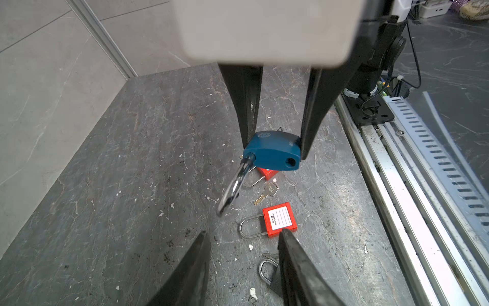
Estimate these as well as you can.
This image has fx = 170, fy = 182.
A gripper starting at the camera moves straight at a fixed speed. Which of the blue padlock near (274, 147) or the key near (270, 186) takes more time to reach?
the key
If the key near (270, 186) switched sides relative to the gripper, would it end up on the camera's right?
no
